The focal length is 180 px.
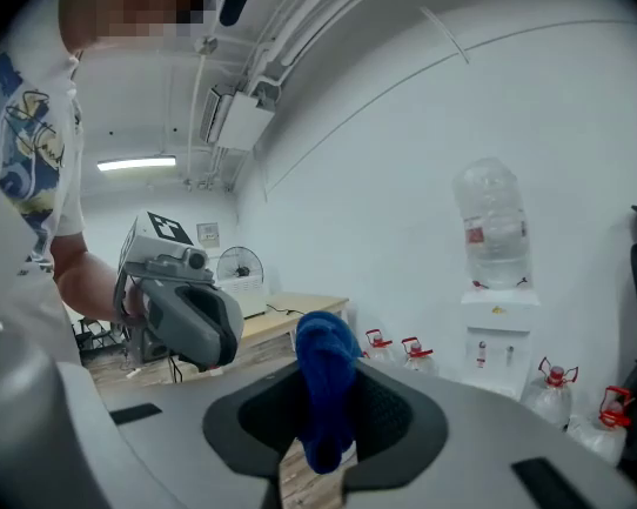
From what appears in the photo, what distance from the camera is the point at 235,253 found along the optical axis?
2.802 metres

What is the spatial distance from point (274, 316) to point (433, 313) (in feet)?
3.300

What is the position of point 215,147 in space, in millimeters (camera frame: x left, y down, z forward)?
(1763, -1835, 2626)

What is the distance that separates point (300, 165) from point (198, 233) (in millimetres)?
3115

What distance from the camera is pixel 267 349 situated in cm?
219.6

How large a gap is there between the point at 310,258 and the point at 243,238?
8.012 feet

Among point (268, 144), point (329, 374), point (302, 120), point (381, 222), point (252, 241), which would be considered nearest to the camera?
point (329, 374)

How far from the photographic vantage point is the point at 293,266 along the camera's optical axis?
84.92 inches

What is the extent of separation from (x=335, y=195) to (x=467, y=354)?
4.612 feet

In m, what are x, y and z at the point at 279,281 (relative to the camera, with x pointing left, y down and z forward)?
(0.572, 0.386, 2.530)

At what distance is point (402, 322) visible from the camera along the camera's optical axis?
3.518 feet

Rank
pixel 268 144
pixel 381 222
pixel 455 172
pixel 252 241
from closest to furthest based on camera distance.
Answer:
1. pixel 455 172
2. pixel 381 222
3. pixel 268 144
4. pixel 252 241

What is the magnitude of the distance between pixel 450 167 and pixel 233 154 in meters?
3.569

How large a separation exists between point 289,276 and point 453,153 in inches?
80.45

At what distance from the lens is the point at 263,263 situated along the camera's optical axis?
2931 mm

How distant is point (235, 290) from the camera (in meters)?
1.111

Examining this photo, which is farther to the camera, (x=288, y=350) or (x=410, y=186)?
(x=288, y=350)

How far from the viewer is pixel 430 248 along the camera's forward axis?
0.909 m

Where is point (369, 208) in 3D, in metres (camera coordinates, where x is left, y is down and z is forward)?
(-0.361, -0.333, 1.227)

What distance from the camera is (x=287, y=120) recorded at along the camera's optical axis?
6.653ft

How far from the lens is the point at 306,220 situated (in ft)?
6.090

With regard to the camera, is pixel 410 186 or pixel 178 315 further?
pixel 410 186

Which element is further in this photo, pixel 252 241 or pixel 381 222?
pixel 252 241
